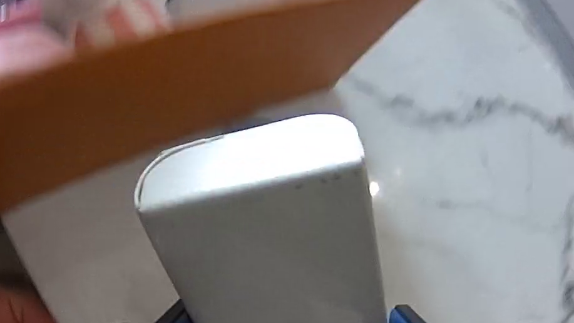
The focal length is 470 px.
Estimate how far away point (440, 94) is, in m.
0.367
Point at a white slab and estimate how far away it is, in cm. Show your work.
Position in the image: (275, 253)
Endpoints: (182, 300), (380, 272)
Apparent span = sqrt((380 - 182)**2 + (300 - 272)**2) = 200 px
Actual span ~ 4.6 cm
Depth = focal length * actual span / apparent span = 470 * 4.6 / 200 = 10.8 cm
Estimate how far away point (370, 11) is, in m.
0.211
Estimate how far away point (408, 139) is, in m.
0.333
